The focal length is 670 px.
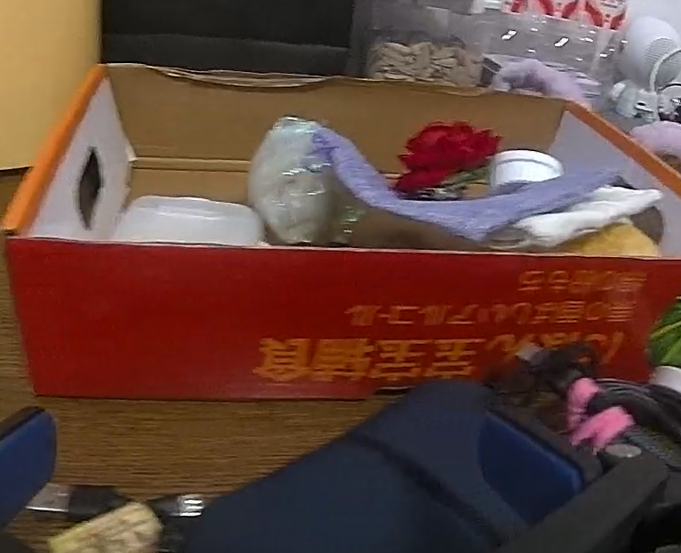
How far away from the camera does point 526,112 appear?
453 mm

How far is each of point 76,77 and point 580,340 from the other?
35.3cm

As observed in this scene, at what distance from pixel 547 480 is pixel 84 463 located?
16.2 centimetres

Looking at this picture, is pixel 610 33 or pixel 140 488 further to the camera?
pixel 610 33

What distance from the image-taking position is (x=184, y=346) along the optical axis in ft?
0.75

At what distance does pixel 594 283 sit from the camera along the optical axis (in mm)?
247

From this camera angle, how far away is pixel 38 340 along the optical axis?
218 mm

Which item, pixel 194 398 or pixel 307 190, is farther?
pixel 307 190

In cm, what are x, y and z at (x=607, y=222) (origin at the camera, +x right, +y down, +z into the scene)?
(11.5, -2.2, 26.9)

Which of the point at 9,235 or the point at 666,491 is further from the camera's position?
the point at 9,235

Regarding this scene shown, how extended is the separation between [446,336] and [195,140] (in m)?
0.25

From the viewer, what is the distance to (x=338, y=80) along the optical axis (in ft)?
1.36

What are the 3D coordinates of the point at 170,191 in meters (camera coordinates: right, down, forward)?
(-0.104, -0.052, 0.397)

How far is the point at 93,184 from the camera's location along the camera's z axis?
1.036 feet

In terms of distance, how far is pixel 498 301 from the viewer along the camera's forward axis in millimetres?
242

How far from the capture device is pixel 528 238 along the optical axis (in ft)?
0.81

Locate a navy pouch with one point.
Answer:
(345, 492)

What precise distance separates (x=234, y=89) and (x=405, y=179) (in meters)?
0.14
